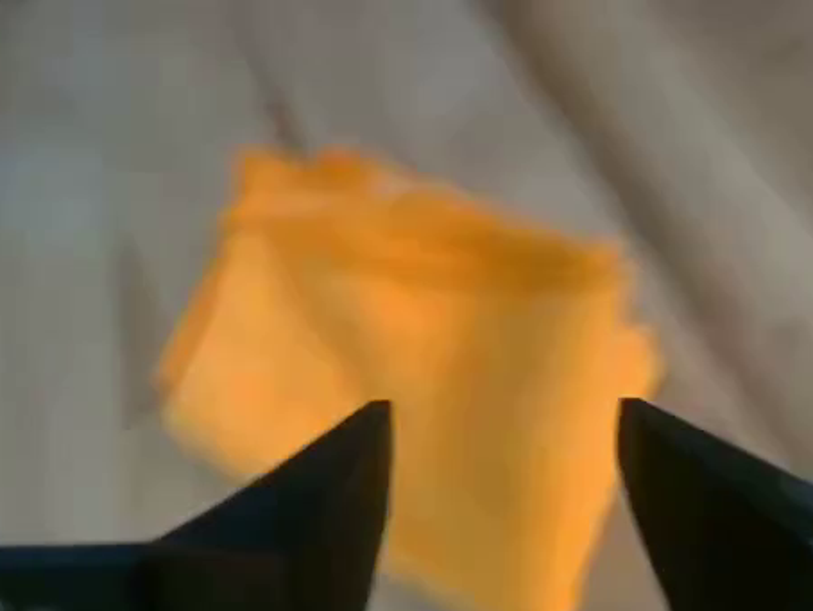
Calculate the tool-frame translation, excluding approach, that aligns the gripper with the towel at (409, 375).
1.0 inches left and 1.1 inches down
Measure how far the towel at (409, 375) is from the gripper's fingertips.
3.5 inches
